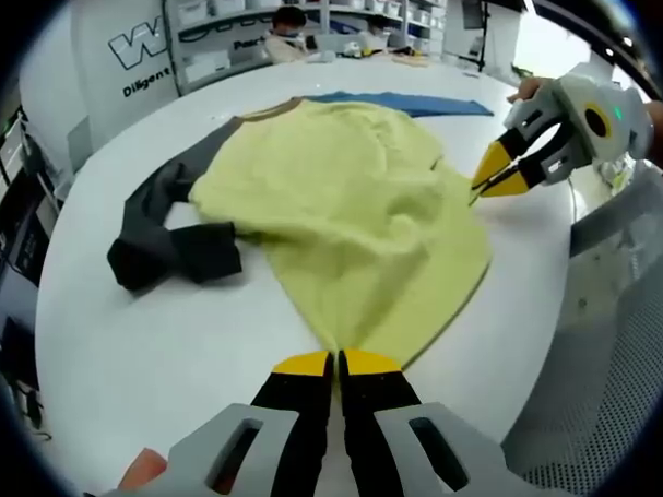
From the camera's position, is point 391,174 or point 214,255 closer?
point 214,255

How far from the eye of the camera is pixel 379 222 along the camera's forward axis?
166 mm

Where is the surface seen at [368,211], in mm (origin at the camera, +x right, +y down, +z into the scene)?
(28, -28, 171)

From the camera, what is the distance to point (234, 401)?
0.342 feet

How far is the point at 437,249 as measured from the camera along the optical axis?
6.28 inches

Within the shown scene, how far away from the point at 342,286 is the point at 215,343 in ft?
0.295

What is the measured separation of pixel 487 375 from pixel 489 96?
85.8 centimetres

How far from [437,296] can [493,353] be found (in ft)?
0.190

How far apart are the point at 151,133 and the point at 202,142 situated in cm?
30.4

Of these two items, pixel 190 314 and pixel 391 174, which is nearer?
pixel 190 314

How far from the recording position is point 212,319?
136 mm

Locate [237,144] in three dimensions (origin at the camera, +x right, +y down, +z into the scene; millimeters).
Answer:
(-125, -136, 267)

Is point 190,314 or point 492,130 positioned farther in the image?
point 492,130

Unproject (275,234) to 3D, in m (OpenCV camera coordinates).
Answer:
(-0.040, -0.010, 0.163)

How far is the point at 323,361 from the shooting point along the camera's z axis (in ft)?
0.312

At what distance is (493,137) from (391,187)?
0.994ft

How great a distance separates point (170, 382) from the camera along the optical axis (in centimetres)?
10.6

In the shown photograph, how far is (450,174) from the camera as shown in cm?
21.8

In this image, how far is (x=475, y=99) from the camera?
0.456 m

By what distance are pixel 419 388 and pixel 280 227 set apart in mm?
137

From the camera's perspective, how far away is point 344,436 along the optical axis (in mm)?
93

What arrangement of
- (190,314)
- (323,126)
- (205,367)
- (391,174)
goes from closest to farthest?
(205,367), (190,314), (391,174), (323,126)

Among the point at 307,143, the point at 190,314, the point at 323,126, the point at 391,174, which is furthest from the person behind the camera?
the point at 323,126
